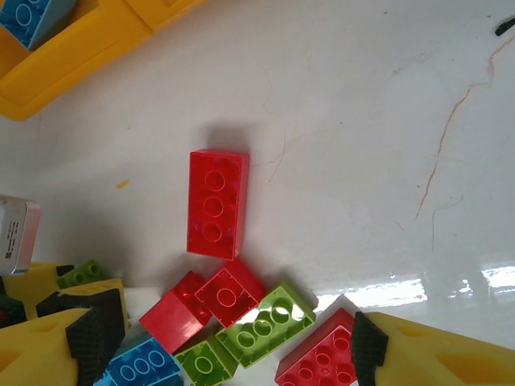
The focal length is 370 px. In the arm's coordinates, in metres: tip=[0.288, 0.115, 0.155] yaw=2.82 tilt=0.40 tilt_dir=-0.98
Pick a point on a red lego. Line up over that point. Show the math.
Red lego: pixel (218, 180)
Where the gripper would land: (300, 203)
Offset right in the image ≈ -0.045 m
Offset up in the image ≈ 0.016 m
Image right, in the arm's axes = (cos(yaw), sin(yaw)) = (cos(2.82), sin(2.82)) = (-0.949, 0.316)
Image up, in the arm's axes = (-sin(yaw), cos(yaw)) = (-0.316, -0.949)
Move = offset right · image right + offset up · image up = -0.045 · (-0.949, 0.316) + 0.016 · (-0.316, -0.949) = (0.038, -0.029) m
New position = tip + move = (0.288, 0.115) + (0.038, -0.029) = (0.326, 0.086) m
Distance to move = √(0.038² + (-0.029)²) = 0.048 m
Lined up before the move (within 0.02 m)? 0.048 ≥ 0.02, so no
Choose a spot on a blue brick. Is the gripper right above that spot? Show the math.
Blue brick: pixel (40, 1)
Where the gripper would land: (300, 203)
Offset right in the image ≈ -0.158 m
Offset up in the image ≈ 0.120 m
Image right, in the arm's axes = (cos(yaw), sin(yaw)) = (cos(2.82), sin(2.82)) = (-0.949, 0.316)
Image up, in the arm's axes = (-sin(yaw), cos(yaw)) = (-0.316, -0.949)
Move = offset right · image right + offset up · image up = -0.158 · (-0.949, 0.316) + 0.120 · (-0.316, -0.949) = (0.112, -0.164) m
New position = tip + move = (0.288, 0.115) + (0.112, -0.164) = (0.400, -0.049) m
Distance to move = √(0.112² + (-0.164)²) = 0.199 m
Lined up (within 0.02 m)? 0.199 ≥ 0.02, so no
